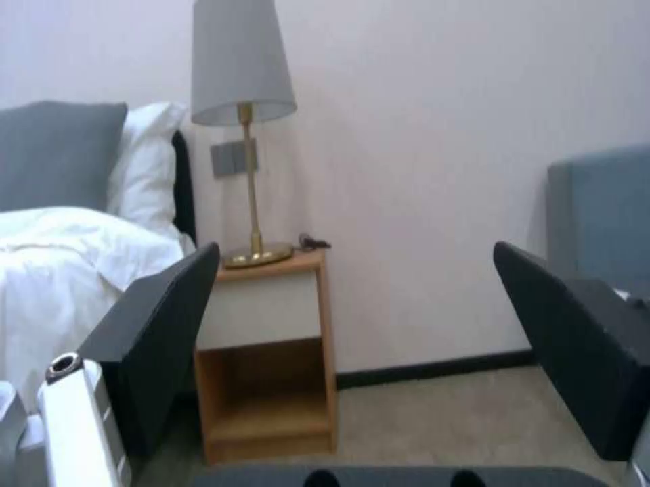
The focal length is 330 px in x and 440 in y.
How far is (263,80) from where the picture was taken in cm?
90.9

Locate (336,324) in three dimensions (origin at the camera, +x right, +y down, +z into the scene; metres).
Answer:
(0.038, 0.224, 1.277)

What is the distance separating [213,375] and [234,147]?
0.611 meters

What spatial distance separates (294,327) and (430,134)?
71.6 cm

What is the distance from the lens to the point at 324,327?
94.4 cm

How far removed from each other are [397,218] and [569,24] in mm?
776

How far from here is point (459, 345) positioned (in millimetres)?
1264

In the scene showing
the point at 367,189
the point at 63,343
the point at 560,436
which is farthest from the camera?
the point at 367,189

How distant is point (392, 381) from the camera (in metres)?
1.277

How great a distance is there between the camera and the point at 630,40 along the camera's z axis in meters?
1.143

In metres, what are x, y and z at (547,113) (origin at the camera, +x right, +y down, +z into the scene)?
(0.788, -0.356, 1.177)

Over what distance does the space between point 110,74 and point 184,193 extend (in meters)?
0.457

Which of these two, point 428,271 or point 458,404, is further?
point 428,271

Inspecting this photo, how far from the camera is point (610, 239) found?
1.029 meters

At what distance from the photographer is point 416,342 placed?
1.270m

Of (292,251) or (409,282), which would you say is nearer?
(292,251)

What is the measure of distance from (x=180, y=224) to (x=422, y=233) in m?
0.884

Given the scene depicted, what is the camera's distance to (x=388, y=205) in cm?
123.2

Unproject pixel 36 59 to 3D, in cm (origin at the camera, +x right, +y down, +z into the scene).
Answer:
(-110.1, -53.4, 125.1)

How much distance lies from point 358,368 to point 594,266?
0.823 m

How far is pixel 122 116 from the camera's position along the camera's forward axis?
1022 millimetres

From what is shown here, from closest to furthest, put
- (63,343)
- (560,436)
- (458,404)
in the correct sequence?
(63,343)
(560,436)
(458,404)

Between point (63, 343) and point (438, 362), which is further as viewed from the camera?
point (438, 362)
